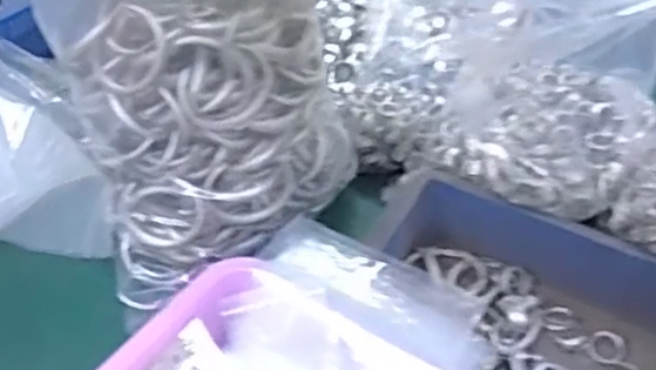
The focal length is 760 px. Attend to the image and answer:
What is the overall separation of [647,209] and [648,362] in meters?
0.113

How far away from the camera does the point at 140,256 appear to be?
0.606 metres

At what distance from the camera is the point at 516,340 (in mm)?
605

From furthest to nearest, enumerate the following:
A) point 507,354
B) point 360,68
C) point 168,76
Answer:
point 360,68
point 507,354
point 168,76

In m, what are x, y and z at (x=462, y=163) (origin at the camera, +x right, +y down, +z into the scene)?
(0.106, -0.018, 0.650)

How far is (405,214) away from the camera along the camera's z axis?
0.608 meters

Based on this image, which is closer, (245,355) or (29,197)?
(245,355)

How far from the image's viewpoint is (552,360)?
60.3 centimetres

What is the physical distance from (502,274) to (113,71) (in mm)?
345

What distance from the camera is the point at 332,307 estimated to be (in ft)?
1.717

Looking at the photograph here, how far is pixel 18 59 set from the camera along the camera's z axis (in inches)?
29.02

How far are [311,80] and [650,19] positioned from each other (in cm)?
26.1

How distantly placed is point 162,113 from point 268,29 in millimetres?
97

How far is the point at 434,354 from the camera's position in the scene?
0.510 m

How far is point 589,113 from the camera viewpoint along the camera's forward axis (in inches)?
25.97

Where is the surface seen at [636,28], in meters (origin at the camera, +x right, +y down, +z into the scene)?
(0.231, -0.121, 0.629)

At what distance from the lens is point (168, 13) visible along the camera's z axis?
51.7cm

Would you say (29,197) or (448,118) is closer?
(29,197)

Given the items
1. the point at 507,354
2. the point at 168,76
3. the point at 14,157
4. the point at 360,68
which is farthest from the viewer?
the point at 360,68

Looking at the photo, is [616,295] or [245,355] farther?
[616,295]

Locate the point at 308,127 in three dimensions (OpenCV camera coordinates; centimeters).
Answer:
(-1.7, -4.4, 58.7)

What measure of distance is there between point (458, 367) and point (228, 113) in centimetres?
22.7

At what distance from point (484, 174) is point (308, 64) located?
0.571ft
